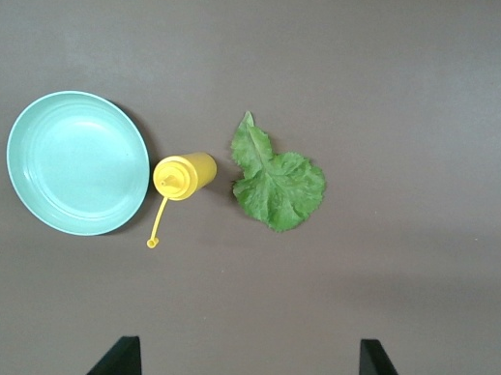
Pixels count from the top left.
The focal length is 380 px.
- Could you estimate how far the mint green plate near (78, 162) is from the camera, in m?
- About 0.531 m.
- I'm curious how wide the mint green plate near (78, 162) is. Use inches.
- About 7.9 in.
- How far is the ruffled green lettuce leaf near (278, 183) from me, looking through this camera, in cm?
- About 52.8 cm.
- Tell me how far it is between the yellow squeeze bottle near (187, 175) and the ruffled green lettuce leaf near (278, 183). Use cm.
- About 16.7 cm.
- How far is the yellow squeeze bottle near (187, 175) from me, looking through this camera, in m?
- About 0.390 m.
